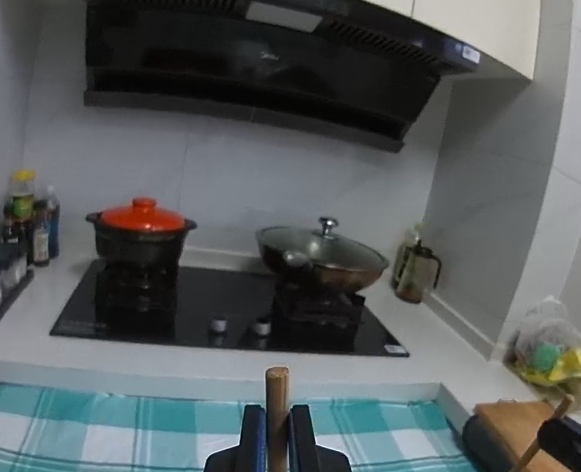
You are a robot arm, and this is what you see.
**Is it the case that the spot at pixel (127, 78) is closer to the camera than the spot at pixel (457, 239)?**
Yes

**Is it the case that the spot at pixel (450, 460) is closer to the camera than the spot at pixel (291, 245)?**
Yes

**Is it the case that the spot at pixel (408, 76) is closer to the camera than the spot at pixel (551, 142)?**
No

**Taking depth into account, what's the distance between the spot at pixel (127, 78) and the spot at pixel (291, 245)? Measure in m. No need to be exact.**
Approx. 0.58 m

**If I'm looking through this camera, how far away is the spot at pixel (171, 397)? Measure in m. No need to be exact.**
Approx. 0.61 m

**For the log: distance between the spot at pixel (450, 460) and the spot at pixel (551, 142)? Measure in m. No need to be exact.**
Approx. 0.73 m

